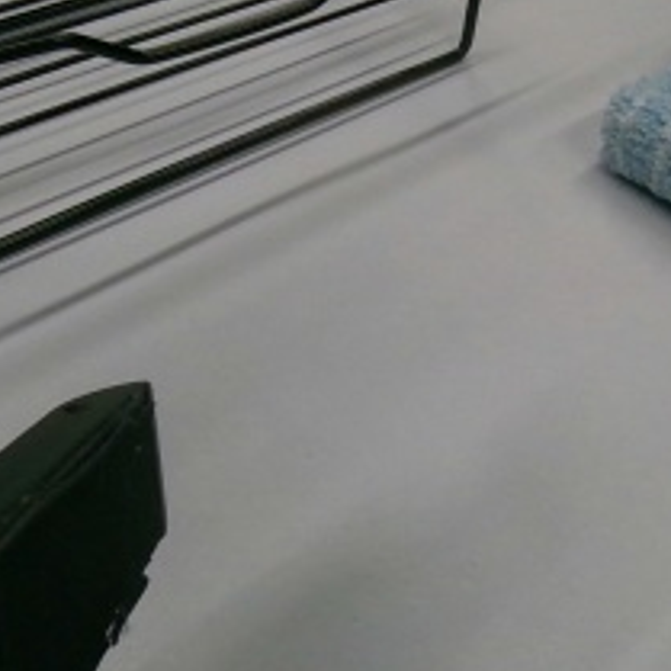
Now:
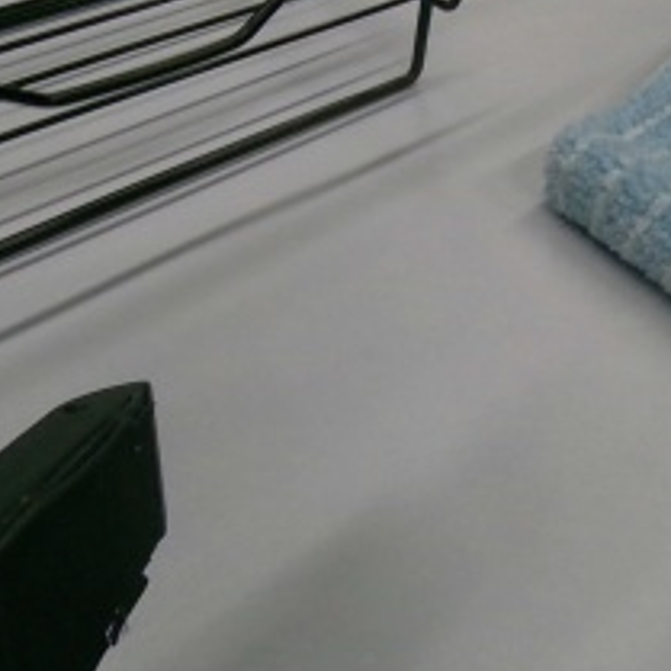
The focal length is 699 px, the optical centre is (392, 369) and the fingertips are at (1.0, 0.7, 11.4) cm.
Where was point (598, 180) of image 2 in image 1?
[658, 132]
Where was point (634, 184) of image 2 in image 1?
out of view
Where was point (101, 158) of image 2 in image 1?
[168, 129]
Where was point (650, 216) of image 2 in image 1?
out of view
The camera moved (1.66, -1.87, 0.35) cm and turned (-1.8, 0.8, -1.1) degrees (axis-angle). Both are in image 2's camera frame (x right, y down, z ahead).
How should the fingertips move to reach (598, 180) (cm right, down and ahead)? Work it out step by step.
Match in image 1: (658, 132)
Lens distortion: small
Corrected for the turn = (658, 132) rotated by (1.8, -0.8, 1.1) degrees = (654, 114)
Disparity in y = 114 − 180 = -66 px
Pixels from centre = 114 − 369 = -255 px
Depth = (focal length × move down − pixels from centre × move ahead) ÷ disparity = (699 × (-1.87) − (-255) × 0.35) ÷ (-66) = (-1307.13 − (-89.25)) ÷ (-66) = -1217.88 ÷ (-66) = 18.5 cm
Right of the camera = (x − centre x) × depth ÷ focal length = (598 − 392) × 18.5 ÷ 699 = 5.5 cm
Down from the camera = (y − centre y) × depth ÷ focal length = (180 − 369) × 18.5 ÷ 699 = -5.0 cm
Offset = (right, down, depth) − fingertips = (5.5, -5.0, 18.5) − (1.0, 0.7, 11.4) = (4.5, -5.7, 7.1) cm
Between the fingers? no
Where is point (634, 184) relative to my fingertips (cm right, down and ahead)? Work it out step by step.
Match in image 1: out of view, so can't triangulate
Depth ≈ 18.3 cm
Right of the camera = (x − centre x) × depth ÷ focal length = (634 − 392) × 18.3 ÷ 699 = 6.3 cm
Down from the camera = (y − centre y) × depth ÷ focal length = (184 − 369) × 18.3 ÷ 699 = -4.8 cm
Offset = (right, down, depth) − fingertips = (6.3, -4.8, 18.3) − (1.0, 0.7, 11.4) = (5.3, -5.5, 6.9) cm
Between the fingers? no
